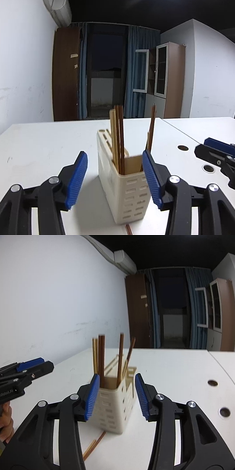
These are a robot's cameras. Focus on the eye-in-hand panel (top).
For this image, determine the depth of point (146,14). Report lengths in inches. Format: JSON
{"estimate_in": 90.0}
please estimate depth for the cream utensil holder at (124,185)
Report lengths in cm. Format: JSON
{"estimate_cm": 20.7}
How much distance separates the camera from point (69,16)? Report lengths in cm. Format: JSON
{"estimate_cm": 199.4}
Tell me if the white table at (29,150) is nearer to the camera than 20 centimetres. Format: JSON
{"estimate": false}
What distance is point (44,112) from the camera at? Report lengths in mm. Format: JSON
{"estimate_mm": 1765}
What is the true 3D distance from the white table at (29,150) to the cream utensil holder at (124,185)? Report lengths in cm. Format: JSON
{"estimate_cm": 53.2}
